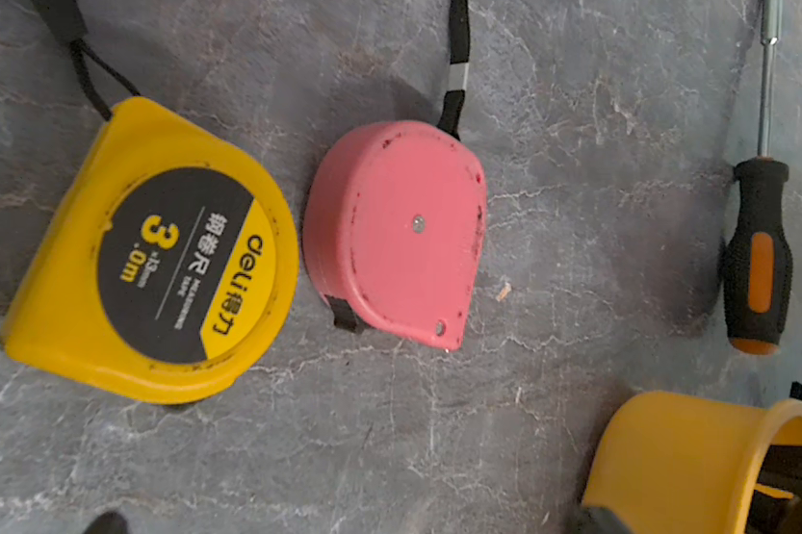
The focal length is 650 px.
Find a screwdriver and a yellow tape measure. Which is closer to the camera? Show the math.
Screwdriver: at (754, 267), depth ≈ 33.3 cm
Yellow tape measure: at (157, 291), depth ≈ 13.5 cm
Depths: 13.5 < 33.3
Closer to the camera: yellow tape measure
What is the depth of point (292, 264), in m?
0.153
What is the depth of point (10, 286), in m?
0.142
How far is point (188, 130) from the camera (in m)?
0.142
